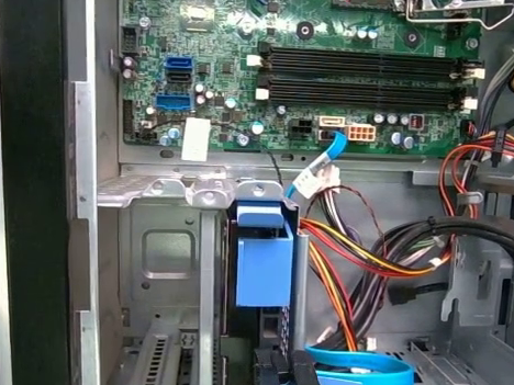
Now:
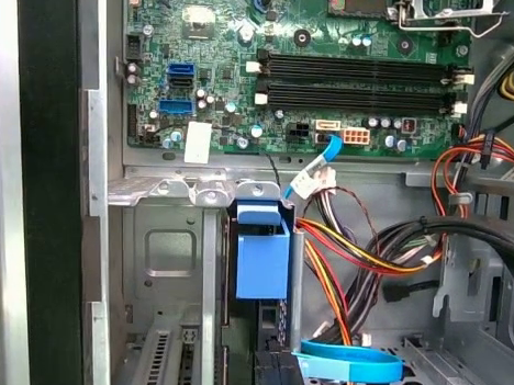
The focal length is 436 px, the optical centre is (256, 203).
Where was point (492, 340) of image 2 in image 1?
[503, 345]
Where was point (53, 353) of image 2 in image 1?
[38, 366]
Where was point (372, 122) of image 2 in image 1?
[378, 118]
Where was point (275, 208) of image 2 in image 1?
[277, 210]
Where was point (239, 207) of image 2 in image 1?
[240, 208]
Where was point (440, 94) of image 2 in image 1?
[449, 89]
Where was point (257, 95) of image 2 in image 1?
[258, 91]
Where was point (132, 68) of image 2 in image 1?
[127, 62]
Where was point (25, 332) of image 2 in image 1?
[8, 344]
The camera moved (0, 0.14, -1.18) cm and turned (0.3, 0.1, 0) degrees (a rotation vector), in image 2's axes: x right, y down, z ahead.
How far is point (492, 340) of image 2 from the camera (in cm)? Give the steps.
Same point in image 1: (503, 345)
Lens distortion: small
With the camera's turn undone = (503, 345) rotated by (-0.3, -0.1, 0) degrees = (502, 347)
Parallax in x = 502 − 492 = 10 px
Pixels from centre = 502 − 256 = 246 px
Depth = (focal length × move right − pixels from centre × move ahead) ÷ parallax = (436 × 0 − 246 × (-1.18)) ÷ 10 = (0 − (-290.28)) ÷ 10 = 290.28 ÷ 10 = 29.0 cm
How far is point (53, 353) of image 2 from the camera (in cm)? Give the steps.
Same point in image 1: (38, 366)
Lens distortion: small
With the camera's turn undone = (38, 366) rotated by (-0.3, -0.1, 0) degrees = (37, 369)
Parallax in x = 37 − 53 = -16 px
Pixels from centre = 37 − 256 = -219 px
Depth = (focal length × move right − pixels from centre × move ahead) ÷ parallax = (436 × 0 − (-219) × (-1.18)) ÷ (-16) = (0 − 258.42) ÷ (-16) = -258.42 ÷ (-16) = 16.2 cm
